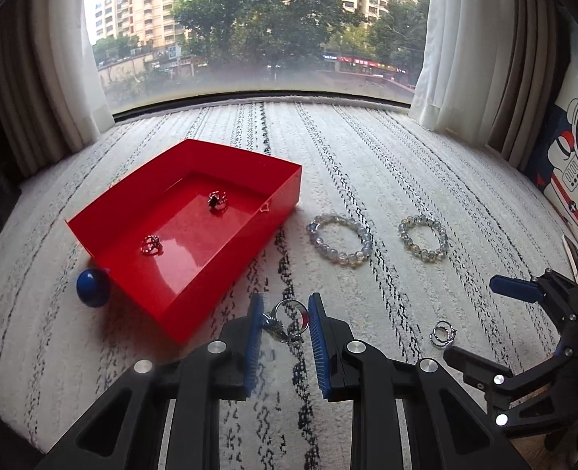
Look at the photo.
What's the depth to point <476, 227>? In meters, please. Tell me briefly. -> In camera coordinates, point <476, 227> has a depth of 0.28 meters.
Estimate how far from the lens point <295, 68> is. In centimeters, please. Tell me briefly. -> The range from the camera to point <295, 68> is 57 centimeters.
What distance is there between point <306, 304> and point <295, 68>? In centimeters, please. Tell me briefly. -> A straight line from point <306, 304> to point <295, 68> would be 64 centimeters long.
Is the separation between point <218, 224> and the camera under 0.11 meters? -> no
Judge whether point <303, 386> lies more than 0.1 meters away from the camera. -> yes
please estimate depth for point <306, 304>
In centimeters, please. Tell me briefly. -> From where the picture was taken, point <306, 304> is about 20 centimeters away.
